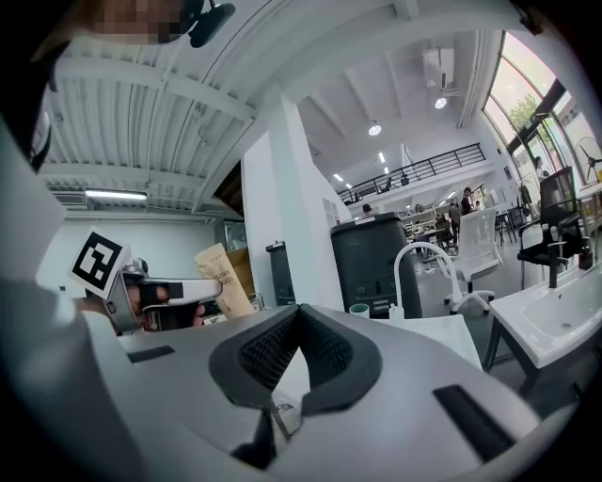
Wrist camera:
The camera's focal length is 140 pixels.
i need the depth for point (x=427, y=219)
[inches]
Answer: 167.5 inches
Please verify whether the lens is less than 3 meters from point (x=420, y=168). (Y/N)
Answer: N
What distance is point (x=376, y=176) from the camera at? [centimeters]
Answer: 545.6 centimeters
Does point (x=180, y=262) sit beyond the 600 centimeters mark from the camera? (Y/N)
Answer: N
